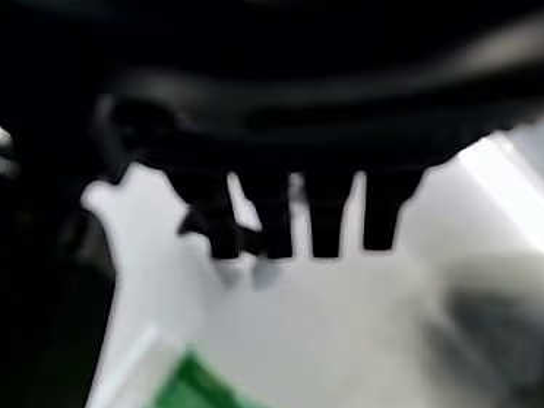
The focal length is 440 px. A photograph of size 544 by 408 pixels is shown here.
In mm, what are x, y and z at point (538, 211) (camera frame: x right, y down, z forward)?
(111, 3, 177)

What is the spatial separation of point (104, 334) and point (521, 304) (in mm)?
147

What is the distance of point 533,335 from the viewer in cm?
14.1

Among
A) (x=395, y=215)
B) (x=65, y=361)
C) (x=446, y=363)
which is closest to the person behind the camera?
(x=65, y=361)

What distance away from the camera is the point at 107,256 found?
65mm

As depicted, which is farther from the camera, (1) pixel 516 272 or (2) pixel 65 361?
(1) pixel 516 272

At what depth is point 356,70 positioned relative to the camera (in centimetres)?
5.7

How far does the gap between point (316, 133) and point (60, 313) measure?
43 mm

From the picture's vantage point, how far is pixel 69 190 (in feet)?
0.214

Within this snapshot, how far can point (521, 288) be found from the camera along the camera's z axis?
0.157 meters

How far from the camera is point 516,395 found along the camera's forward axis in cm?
13.1

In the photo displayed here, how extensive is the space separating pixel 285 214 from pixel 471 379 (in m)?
0.098

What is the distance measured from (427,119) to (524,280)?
0.127m

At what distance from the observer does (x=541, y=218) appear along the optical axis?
0.568ft

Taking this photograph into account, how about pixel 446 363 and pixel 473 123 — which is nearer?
pixel 473 123

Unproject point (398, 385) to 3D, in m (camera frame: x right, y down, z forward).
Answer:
(0.053, 0.076, 0.173)

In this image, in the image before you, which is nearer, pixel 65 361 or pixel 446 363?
pixel 65 361

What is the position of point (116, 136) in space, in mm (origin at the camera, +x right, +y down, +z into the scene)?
(-21, -9, 65)

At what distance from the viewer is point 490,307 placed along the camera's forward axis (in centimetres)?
16.2

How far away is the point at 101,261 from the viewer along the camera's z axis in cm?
6.3

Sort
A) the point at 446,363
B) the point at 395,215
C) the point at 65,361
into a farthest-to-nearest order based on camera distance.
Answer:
the point at 446,363 → the point at 395,215 → the point at 65,361
